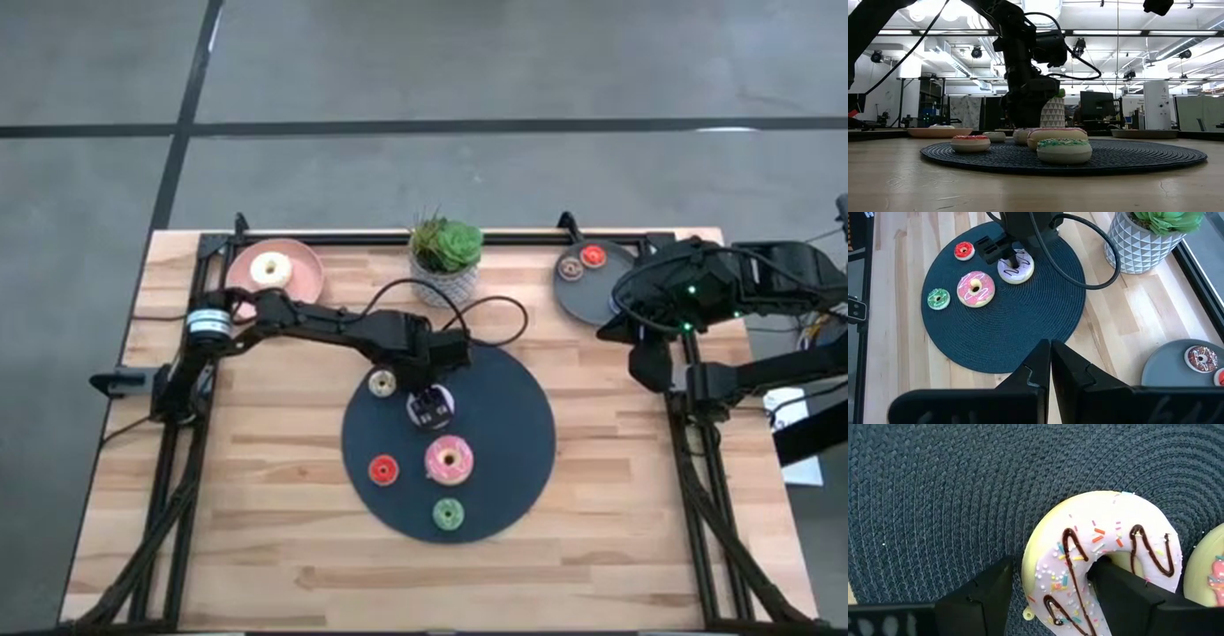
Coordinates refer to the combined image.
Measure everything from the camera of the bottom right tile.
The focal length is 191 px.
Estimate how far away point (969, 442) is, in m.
0.095
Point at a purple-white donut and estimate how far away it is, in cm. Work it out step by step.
Position in the image: (1106, 535)
Opposite edges: (1030, 607), (1164, 516)
Apparent size = sqrt((1164 - 1030)^2 + (607 - 516)^2) = 162 px
True size: about 7.7 cm
Distance from the camera = focal length * true size / apparent size = 191 * 7.7 / 162 = 9.1 cm
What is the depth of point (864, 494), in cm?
9.3
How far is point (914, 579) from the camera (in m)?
0.105
